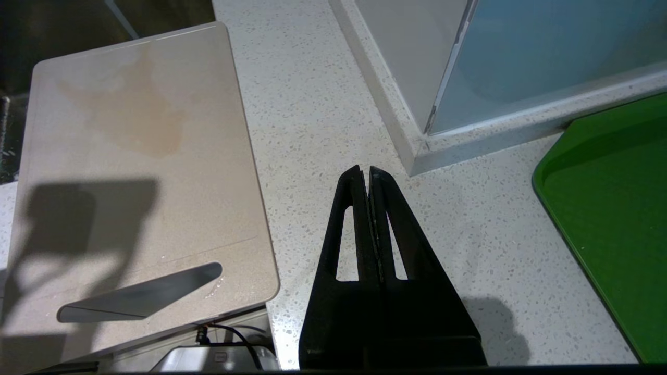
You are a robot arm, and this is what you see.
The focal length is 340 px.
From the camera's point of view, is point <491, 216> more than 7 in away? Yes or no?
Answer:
yes
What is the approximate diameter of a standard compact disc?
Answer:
A standard compact disc is approximately 12 centimetres in diameter.
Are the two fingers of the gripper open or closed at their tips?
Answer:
Closed or nearly closed
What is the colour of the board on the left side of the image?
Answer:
The board on the left is beige.
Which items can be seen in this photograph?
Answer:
A beige board with a slot, a speckled countertop, a green tray-like item, a black gripper and a dark cable are visible.
